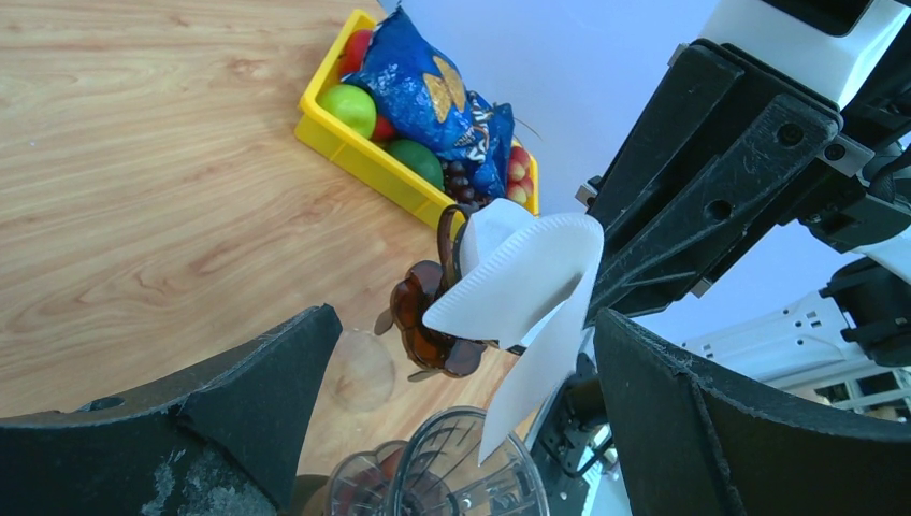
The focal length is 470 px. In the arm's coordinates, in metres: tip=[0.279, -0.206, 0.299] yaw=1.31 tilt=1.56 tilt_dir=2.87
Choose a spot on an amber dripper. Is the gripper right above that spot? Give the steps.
Amber dripper: at (444, 354)
Spot straight below the gripper: (459, 316)
Gap right in the picture ≈ 0.107 m (measured in the arm's xy plane; from this camera angle, the point appears left of the landing spot)
Gap up in the picture ≈ 0.080 m (measured in the arm's xy plane; from this camera angle, the point appears below the landing spot)
Picture right, in the arm's axes = (cos(yaw), sin(yaw)) = (cos(1.31), sin(1.31)) = (0.258, 0.966)
Picture up, in the arm's axes = (-sin(yaw), cos(yaw)) = (-0.966, 0.258)
Move = gap right × picture right + gap up × picture up = 0.107 × (0.258, 0.966) + 0.080 × (-0.966, 0.258) = (-0.050, 0.124) m
New position = tip + move = (0.279, -0.206) + (-0.050, 0.124) = (0.229, -0.082) m
Length of the move = √((-0.050)² + 0.124²) = 0.134 m
Lined up (within 0.02 m)? 0.134 ≥ 0.02, so no
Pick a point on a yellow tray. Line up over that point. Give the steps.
Yellow tray: at (320, 131)
Spot straight below the gripper: (459, 316)
Gap right in the picture ≈ -0.003 m
Gap up in the picture ≈ 0.356 m
Picture right, in the arm's axes = (cos(yaw), sin(yaw)) = (cos(1.31), sin(1.31)) = (0.258, 0.966)
Picture up, in the arm's axes = (-sin(yaw), cos(yaw)) = (-0.966, 0.258)
Move = gap right × picture right + gap up × picture up = -0.003 × (0.258, 0.966) + 0.356 × (-0.966, 0.258) = (-0.345, 0.089) m
New position = tip + move = (0.279, -0.206) + (-0.345, 0.089) = (-0.066, -0.117) m
Length of the move = √((-0.345)² + 0.089²) = 0.356 m
Lined up to begin with (within 0.02 m)? 0.356 ≥ 0.02, so no
